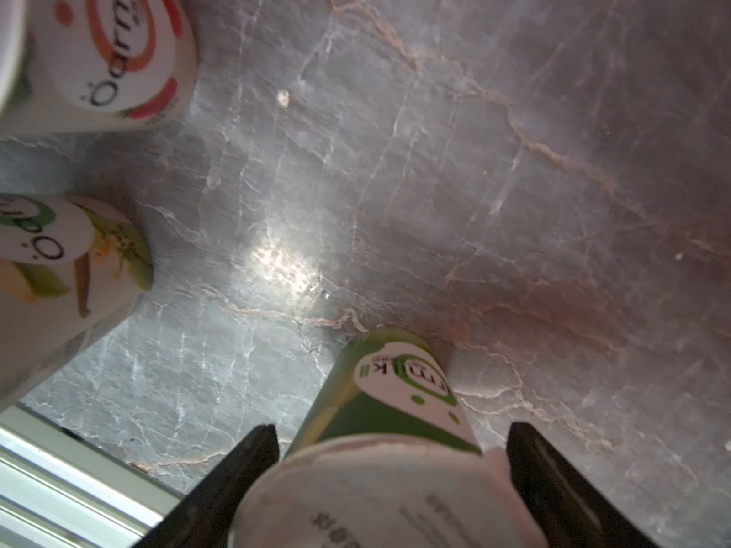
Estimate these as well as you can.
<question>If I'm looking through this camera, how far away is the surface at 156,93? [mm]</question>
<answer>93 mm.</answer>
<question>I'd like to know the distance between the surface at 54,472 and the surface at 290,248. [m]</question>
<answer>0.166 m.</answer>
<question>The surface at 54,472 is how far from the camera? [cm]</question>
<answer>16.5 cm.</answer>
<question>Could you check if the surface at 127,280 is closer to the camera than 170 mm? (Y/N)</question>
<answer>Y.</answer>
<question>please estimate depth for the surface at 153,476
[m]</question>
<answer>0.160 m.</answer>
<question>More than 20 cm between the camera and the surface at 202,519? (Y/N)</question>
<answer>N.</answer>
